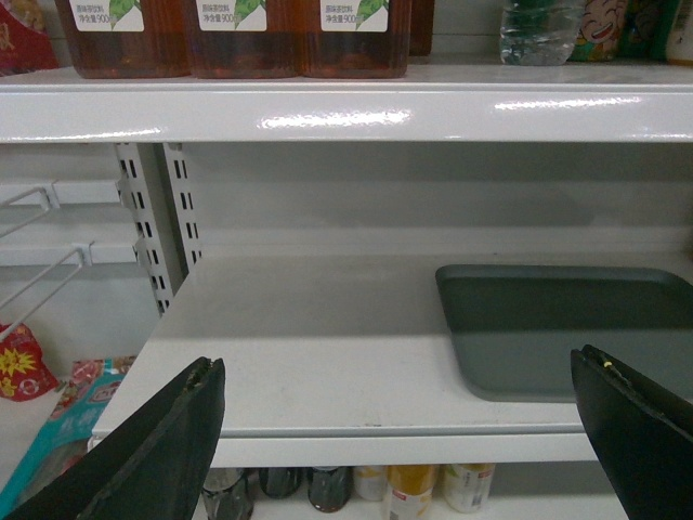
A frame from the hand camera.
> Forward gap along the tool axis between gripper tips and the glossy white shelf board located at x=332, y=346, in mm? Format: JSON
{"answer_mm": 301}
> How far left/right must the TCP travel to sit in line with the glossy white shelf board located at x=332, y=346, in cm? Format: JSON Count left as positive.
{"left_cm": 3.4}
